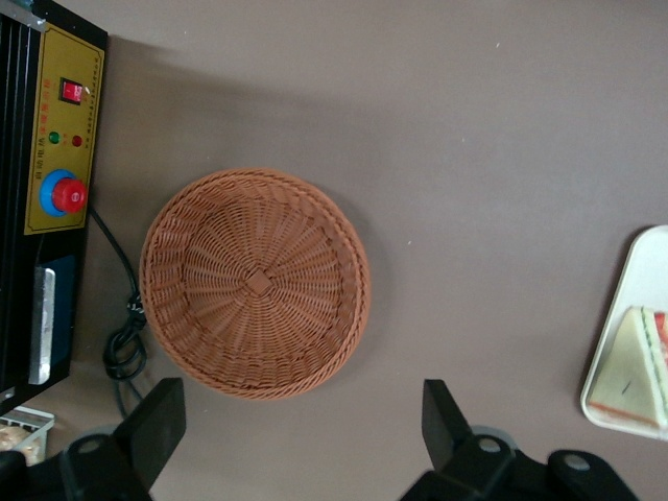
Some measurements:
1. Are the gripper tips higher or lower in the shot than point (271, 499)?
higher
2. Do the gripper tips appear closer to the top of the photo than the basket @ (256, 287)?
no
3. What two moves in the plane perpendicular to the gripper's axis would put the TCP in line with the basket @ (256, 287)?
9.2 cm left, 5.1 cm down
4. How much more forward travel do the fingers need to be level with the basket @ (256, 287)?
37.0 cm
